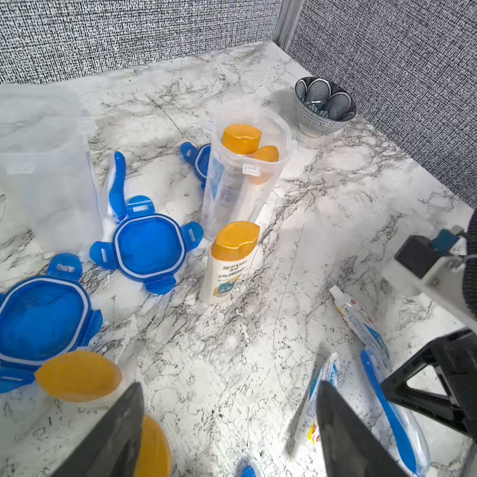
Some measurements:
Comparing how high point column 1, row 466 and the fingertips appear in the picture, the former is lower.
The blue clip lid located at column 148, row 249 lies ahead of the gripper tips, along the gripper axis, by 21.3 cm.
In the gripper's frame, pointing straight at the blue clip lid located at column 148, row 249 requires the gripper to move down.
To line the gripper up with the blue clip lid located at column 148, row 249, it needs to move 8.8 cm left.
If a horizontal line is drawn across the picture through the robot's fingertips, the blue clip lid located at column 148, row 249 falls above it.
